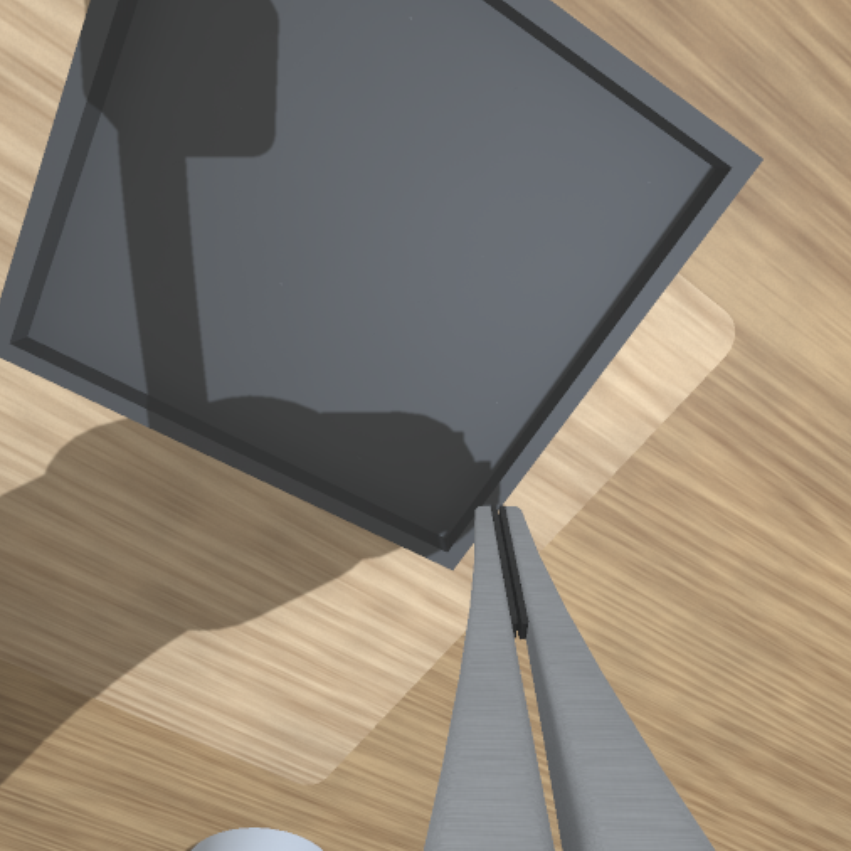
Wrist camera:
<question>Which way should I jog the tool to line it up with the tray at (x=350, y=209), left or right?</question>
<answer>left</answer>
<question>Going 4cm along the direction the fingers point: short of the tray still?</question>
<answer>yes</answer>
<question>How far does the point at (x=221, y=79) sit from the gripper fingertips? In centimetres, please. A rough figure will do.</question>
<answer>15cm</answer>
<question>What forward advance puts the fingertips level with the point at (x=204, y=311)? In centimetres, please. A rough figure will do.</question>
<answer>5cm</answer>
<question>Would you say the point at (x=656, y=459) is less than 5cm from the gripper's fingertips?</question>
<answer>no</answer>
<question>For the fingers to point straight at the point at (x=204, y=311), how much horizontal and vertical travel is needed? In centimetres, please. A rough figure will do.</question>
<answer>left by 10cm and up by 4cm</answer>
